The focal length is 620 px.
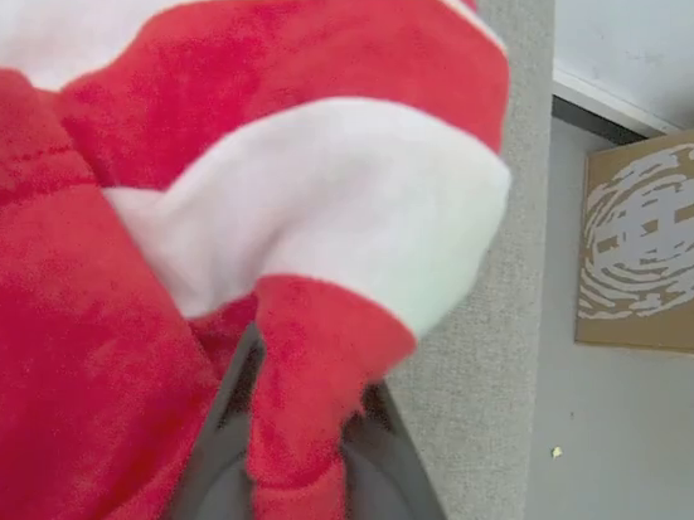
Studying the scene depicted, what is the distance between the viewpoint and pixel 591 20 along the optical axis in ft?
1.881

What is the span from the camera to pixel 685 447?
0.843 metres

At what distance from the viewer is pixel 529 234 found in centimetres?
25.3

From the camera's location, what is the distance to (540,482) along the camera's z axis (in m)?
0.724

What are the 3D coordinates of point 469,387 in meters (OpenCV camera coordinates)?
(0.043, 0.045, 0.223)

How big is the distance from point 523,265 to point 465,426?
6.9cm

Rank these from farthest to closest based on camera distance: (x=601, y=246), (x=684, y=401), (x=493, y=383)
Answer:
1. (x=684, y=401)
2. (x=601, y=246)
3. (x=493, y=383)

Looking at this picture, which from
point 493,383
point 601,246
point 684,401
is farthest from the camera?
point 684,401

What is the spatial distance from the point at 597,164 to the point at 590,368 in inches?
9.67

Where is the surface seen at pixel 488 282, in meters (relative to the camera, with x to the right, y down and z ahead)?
(0.051, 0.008, 0.232)

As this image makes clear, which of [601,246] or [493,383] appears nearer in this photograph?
[493,383]

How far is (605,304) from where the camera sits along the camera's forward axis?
0.730 metres

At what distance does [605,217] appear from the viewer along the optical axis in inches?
29.29

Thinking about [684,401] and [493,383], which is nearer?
[493,383]

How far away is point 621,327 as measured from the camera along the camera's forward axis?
711 millimetres

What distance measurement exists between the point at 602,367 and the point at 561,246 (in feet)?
0.528

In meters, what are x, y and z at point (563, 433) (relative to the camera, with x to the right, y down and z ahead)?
(0.252, 0.204, 0.748)

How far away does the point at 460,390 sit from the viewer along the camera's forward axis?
0.220m

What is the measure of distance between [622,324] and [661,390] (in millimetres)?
179

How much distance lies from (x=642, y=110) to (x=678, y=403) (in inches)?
15.35

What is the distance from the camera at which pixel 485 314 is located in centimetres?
23.1

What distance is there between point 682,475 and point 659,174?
413 millimetres
